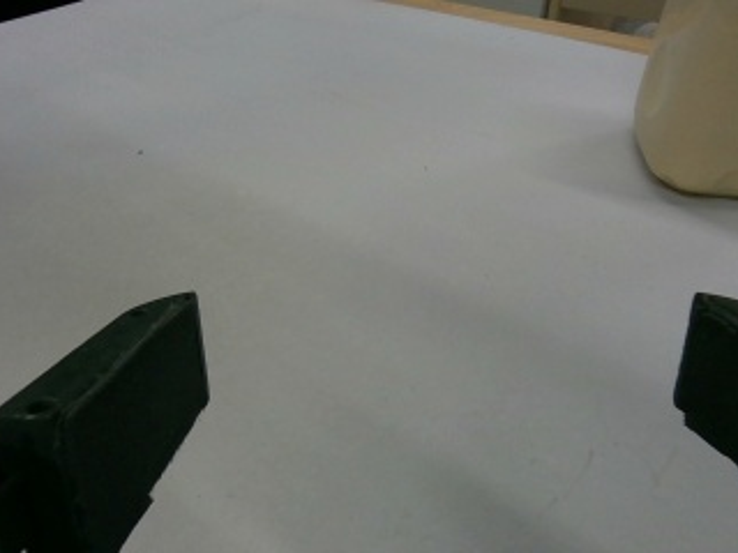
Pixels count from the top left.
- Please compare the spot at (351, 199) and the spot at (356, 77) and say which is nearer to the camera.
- The spot at (351, 199) is closer to the camera.
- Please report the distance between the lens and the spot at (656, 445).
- Maybe 14.6 centimeters.
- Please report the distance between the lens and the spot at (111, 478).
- Somewhere near 6.8 centimeters.
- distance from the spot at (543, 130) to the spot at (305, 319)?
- It comes to 18.4 centimeters.
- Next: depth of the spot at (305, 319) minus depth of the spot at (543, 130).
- I'd say -9.0 centimeters.
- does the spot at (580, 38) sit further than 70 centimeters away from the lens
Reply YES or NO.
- NO
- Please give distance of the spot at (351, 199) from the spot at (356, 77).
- 14.7 centimeters
